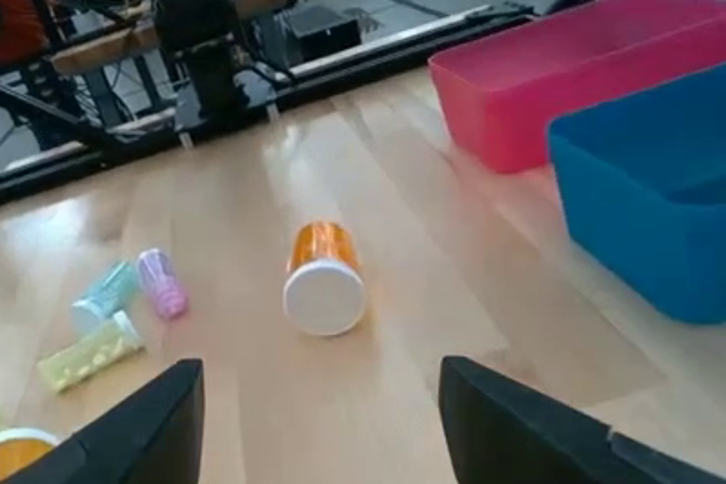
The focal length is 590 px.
From the camera's view, is the claim 'the orange bottle at (324, 295) is not right of the pink-tinted bottle at (162, 290)' mistaken?
=> Yes
If the aim is to nudge the orange bottle at (324, 295) so it ends up nearer the pink-tinted bottle at (162, 290), should the gripper contact the orange bottle at (324, 295) on its left or right side from the camera's perspective?
=> Right
